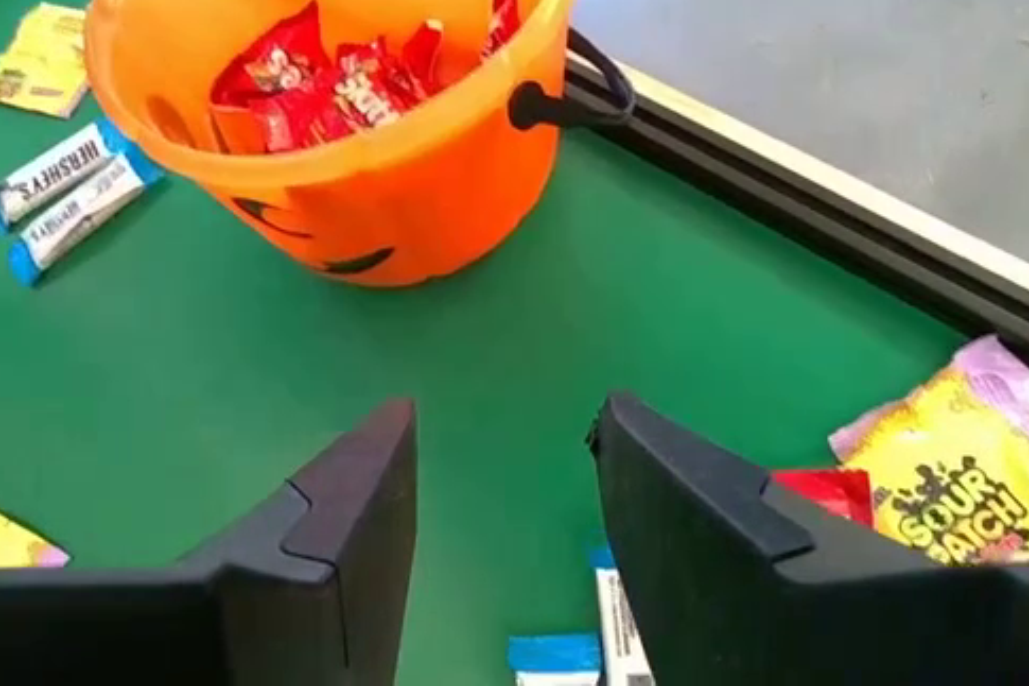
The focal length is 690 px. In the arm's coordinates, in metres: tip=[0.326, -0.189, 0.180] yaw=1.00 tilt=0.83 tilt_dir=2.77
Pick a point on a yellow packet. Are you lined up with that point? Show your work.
Yellow packet: pixel (968, 476)
Where the gripper would land if it went straight down: (574, 549)
Gap right in the image ~ 0.139 m
Gap up in the image ~ 0.019 m
Image right, in the arm's axes = (cos(yaw), sin(yaw)) = (cos(1.00), sin(1.00)) = (0.540, 0.841)
Image up, in the arm's axes = (-sin(yaw), cos(yaw)) = (-0.841, 0.540)
Move = gap right * image right + gap up * image up = 0.139 * (0.540, 0.841) + 0.019 * (-0.841, 0.540) = (0.059, 0.127) m
Target = tip + move = (0.326, -0.189) + (0.059, 0.127) = (0.385, -0.062) m
Distance to move = sqrt(0.059**2 + 0.127**2) = 0.140 m
Lined up (within 0.02 m)? 0.140 >= 0.02, so no
